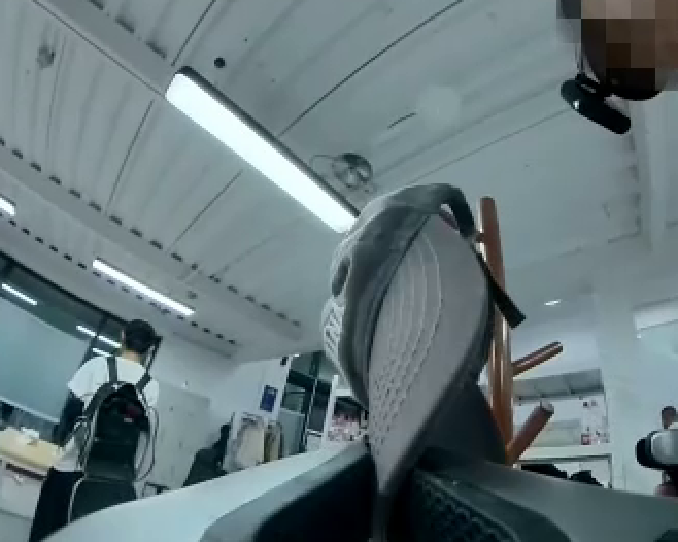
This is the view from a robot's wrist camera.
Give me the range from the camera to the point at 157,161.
2.1 m
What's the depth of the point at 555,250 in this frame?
2.1 m
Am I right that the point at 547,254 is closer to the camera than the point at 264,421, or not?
Yes
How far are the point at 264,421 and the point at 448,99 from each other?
5.2 m
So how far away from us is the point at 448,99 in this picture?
1.2 m
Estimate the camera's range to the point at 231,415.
4.8 m
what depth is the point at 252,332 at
4.5 m
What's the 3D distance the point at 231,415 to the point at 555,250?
5.1 m
